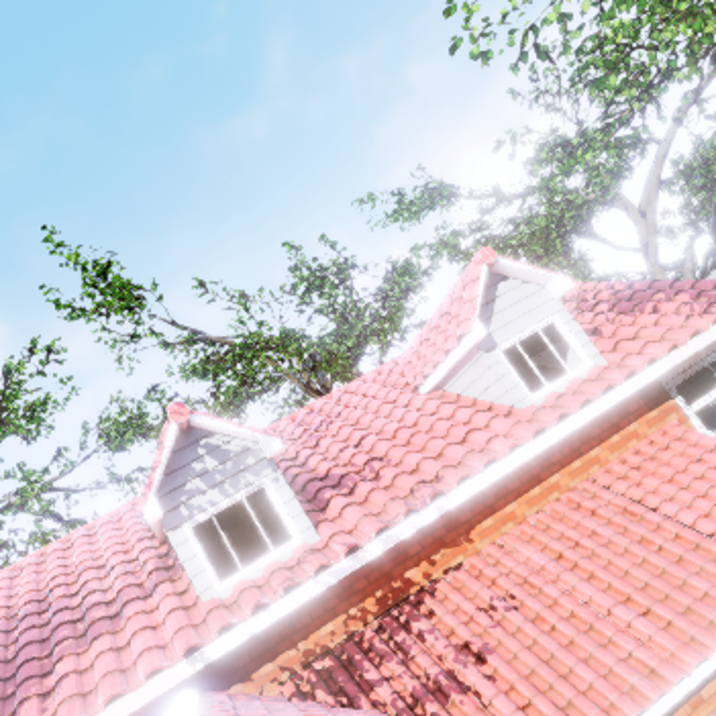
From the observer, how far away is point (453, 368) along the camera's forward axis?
12.5 meters

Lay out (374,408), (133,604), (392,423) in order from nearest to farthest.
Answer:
(133,604) → (392,423) → (374,408)

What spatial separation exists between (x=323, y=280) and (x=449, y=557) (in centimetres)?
1151

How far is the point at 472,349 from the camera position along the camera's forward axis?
11677 millimetres

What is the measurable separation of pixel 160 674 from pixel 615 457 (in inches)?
311

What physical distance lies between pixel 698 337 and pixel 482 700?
7.30 meters

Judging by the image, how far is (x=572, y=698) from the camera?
24.9ft

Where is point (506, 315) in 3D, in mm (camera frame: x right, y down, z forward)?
(2566, -720, 11857)

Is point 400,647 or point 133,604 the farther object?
point 133,604

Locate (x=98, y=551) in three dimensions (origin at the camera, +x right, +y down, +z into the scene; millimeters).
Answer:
(-4969, 3719, 11879)

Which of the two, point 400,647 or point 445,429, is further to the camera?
point 445,429

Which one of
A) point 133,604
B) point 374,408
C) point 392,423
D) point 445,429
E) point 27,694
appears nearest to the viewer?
point 27,694

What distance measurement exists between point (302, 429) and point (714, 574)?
783cm

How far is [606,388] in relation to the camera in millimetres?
11717

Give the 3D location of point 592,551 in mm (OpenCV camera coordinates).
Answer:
(3315, 2800, 9580)

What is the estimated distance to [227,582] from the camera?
29.8ft

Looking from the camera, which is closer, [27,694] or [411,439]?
[27,694]

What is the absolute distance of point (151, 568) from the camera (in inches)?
405

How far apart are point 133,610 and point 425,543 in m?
4.50

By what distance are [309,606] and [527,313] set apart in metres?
6.34

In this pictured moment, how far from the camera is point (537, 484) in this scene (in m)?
10.8

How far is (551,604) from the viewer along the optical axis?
29.4 feet

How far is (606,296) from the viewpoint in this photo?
15070 mm
